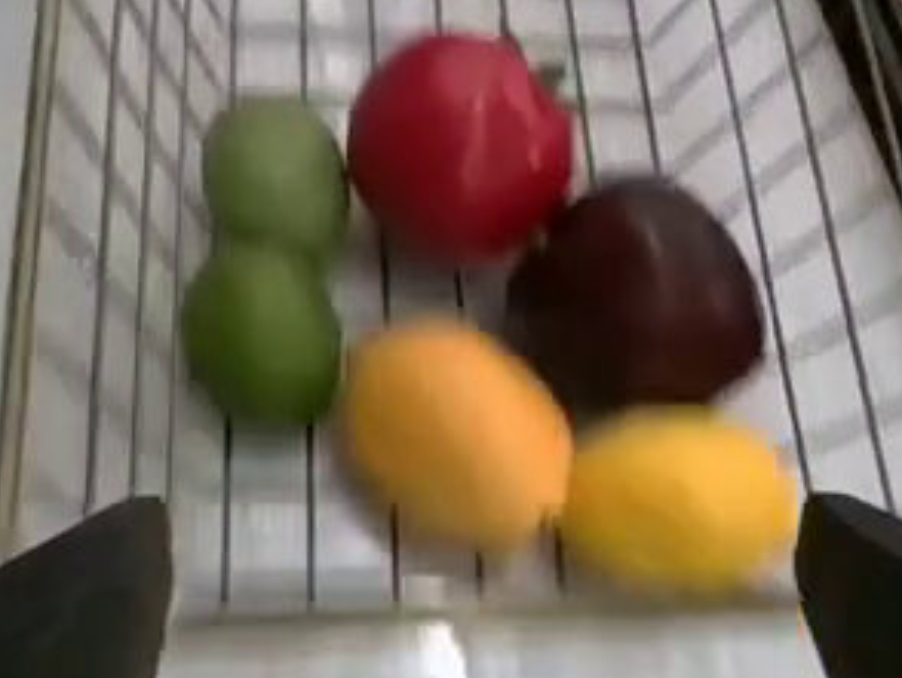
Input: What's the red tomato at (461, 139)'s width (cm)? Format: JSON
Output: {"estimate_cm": 6.8}
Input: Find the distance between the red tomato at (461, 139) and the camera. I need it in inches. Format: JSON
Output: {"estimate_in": 11.1}
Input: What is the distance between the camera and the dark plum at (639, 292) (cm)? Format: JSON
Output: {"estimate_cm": 27.3}
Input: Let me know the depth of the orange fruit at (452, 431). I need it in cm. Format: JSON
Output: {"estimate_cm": 26.5}
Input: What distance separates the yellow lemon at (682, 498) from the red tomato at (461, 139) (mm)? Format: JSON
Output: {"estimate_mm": 116}
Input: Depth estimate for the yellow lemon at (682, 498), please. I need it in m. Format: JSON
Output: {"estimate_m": 0.266}
